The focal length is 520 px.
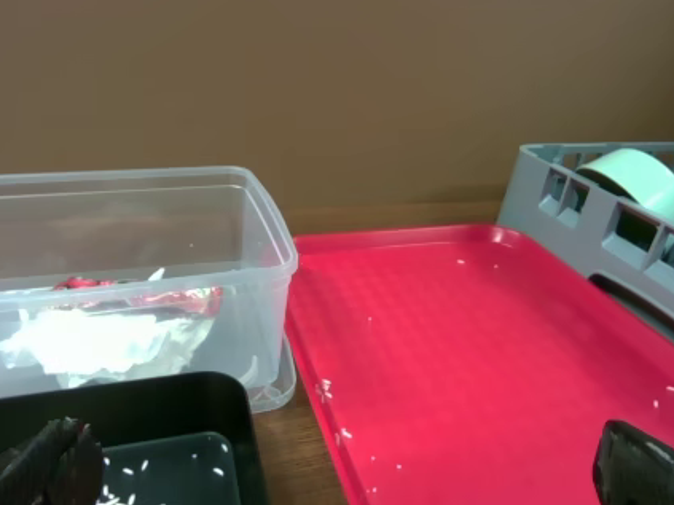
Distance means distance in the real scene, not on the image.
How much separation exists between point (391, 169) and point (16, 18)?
1.372 feet

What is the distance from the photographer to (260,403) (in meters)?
0.33

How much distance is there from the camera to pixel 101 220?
0.43m

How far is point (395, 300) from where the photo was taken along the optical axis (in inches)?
18.15

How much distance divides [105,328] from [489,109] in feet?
1.80

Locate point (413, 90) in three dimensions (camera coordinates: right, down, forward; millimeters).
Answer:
(92, -194, 621)

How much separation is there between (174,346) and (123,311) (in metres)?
0.04

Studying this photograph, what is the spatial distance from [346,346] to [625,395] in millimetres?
209

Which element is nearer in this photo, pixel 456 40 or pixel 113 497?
pixel 113 497

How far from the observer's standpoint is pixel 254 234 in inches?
16.37

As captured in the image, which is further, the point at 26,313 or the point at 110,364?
the point at 110,364

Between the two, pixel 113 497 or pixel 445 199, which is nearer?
pixel 113 497

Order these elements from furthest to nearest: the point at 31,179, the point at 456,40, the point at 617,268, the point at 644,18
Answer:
1. the point at 644,18
2. the point at 456,40
3. the point at 617,268
4. the point at 31,179

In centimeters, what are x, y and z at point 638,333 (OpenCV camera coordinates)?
(25.4, 6.9, 42.7)

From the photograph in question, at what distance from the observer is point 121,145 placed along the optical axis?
553mm

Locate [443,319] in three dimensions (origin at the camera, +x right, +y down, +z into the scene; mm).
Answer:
(92, 57, 441)

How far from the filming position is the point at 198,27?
0.52 metres

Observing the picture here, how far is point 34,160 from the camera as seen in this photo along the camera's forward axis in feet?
1.76

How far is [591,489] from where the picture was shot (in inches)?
11.64

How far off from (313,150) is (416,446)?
0.39 m

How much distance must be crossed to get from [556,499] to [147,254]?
36.4 centimetres

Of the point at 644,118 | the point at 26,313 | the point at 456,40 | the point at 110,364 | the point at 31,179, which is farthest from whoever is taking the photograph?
the point at 644,118

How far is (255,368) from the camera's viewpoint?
1.092 ft
